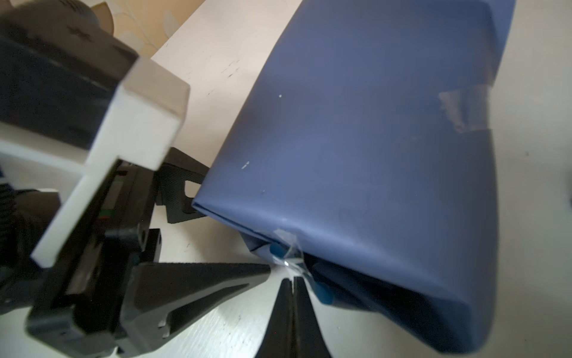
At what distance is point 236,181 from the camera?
108mm

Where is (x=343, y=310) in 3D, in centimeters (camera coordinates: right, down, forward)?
(3.3, 8.4, 13.1)

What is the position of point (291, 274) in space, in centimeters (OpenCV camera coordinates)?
(-0.1, 7.2, 15.3)

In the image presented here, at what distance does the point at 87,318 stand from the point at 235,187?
7.8 centimetres

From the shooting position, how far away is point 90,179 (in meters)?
0.073

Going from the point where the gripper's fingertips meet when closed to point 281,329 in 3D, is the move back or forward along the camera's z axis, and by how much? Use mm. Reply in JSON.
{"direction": "back", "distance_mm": 30}

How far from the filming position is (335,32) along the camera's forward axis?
0.139m

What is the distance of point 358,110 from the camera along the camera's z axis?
107 mm

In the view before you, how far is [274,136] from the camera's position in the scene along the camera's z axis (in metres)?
0.113

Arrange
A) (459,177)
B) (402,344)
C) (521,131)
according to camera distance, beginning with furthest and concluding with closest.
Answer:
1. (521,131)
2. (402,344)
3. (459,177)

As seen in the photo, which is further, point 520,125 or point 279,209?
point 520,125

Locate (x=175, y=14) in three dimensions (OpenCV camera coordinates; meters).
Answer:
(-0.324, -0.408, 0.545)

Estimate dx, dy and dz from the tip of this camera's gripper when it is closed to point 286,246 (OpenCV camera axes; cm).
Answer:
(-0.2, -1.6, 0.8)

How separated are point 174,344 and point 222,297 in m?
0.076

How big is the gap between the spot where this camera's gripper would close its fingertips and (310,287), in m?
0.013

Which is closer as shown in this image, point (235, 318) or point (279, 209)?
point (279, 209)

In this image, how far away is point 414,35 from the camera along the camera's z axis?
12.4 cm

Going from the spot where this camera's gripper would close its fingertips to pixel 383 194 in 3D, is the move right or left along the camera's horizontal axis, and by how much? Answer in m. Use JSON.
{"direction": "right", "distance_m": 0.041}

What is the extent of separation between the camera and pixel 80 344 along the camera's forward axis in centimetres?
8.6

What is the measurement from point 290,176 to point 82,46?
81 mm

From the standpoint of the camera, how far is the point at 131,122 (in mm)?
66

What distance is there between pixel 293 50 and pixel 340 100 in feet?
0.191

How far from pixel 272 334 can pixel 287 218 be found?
4.1 centimetres

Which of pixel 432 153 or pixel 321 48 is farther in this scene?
pixel 321 48

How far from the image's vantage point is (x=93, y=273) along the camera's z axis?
90 mm

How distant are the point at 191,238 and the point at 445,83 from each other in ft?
0.758

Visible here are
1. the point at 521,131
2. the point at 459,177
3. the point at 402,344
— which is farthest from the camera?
the point at 521,131
